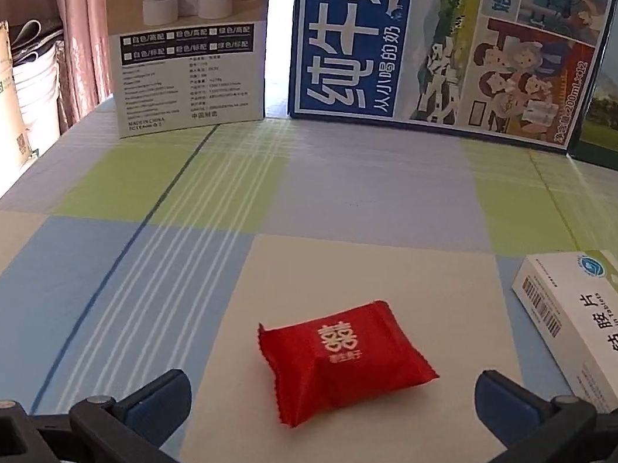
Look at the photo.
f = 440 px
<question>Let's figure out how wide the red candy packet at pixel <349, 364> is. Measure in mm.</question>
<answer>37 mm.</answer>
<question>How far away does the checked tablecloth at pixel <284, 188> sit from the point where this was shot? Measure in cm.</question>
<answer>29.1 cm.</answer>
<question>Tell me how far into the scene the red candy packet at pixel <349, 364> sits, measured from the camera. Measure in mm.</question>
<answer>164 mm.</answer>
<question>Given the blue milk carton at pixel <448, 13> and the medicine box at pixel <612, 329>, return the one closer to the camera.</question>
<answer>The medicine box.</answer>
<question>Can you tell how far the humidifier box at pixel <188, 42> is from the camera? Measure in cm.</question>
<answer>30.0 cm.</answer>
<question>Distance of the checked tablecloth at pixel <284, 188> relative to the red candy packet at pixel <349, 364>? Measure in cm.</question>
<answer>16.1 cm.</answer>
